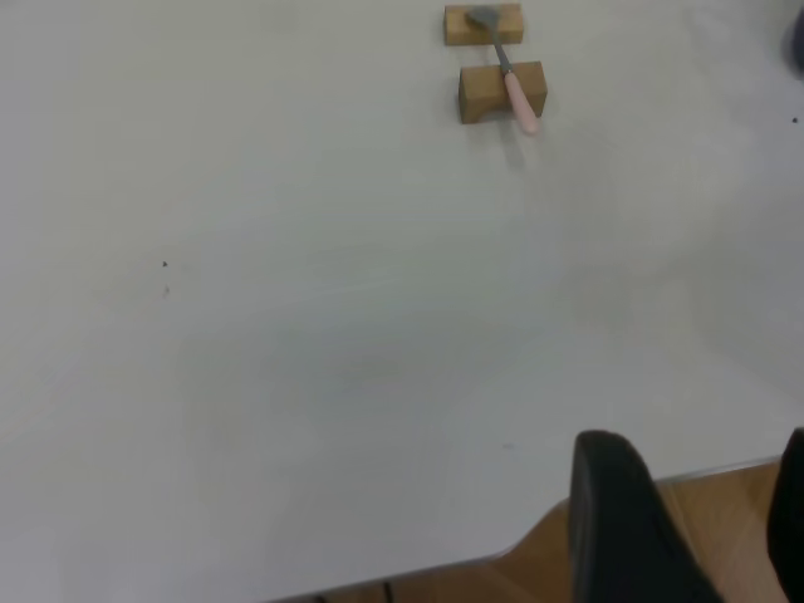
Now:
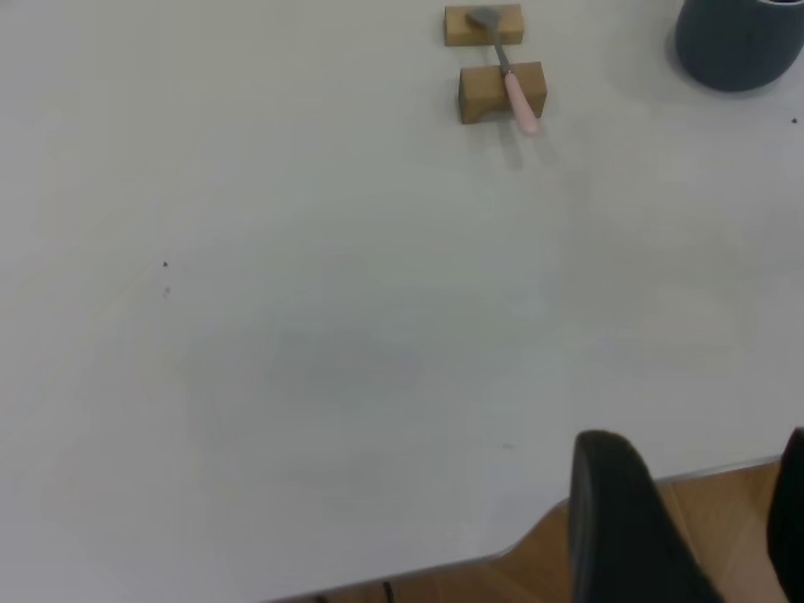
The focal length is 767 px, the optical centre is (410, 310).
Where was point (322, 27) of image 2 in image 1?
[321, 26]
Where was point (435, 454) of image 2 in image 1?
[434, 454]
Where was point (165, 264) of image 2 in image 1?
[164, 264]
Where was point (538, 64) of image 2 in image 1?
[538, 64]
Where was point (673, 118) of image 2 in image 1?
[674, 118]
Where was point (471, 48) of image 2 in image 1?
[471, 47]
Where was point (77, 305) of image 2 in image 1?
[75, 305]
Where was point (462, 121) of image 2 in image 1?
[462, 121]
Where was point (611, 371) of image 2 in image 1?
[611, 371]
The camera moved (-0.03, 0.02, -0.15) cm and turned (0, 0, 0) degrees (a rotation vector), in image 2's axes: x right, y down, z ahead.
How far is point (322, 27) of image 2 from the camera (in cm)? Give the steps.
Same point in image 1: (321, 26)
Lens distortion: small
Without the rotation = (321, 26) rotated by (0, 0, 0) degrees = (321, 26)
Shift in x = 321 - 322 = -1 px, too small to triangulate
Depth: about 63.6 cm
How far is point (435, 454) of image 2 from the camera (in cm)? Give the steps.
Same point in image 1: (434, 454)
Lens distortion: small
Without the rotation = (434, 454) rotated by (0, 0, 0) degrees = (434, 454)
Shift in x = 434 - 435 = -1 px, too small to triangulate
Depth: about 47.8 cm
